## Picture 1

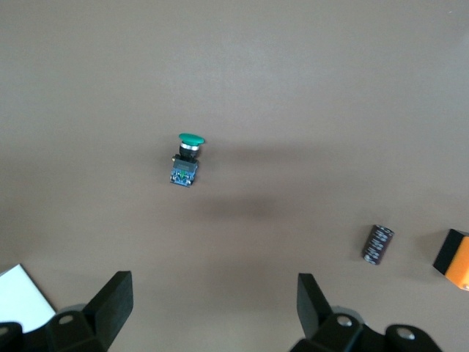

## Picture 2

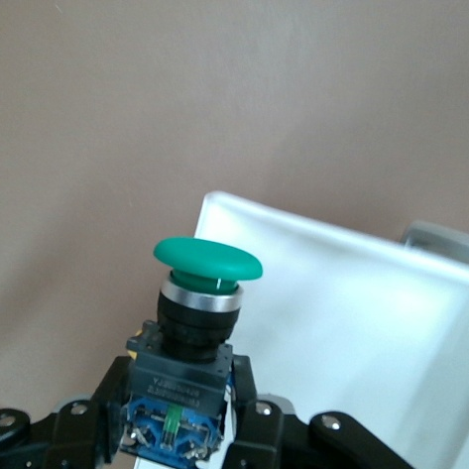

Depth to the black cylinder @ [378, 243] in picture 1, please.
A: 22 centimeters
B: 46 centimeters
B

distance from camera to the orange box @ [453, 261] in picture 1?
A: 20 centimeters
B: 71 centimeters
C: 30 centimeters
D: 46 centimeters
D

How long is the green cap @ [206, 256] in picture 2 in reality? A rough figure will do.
4 centimeters

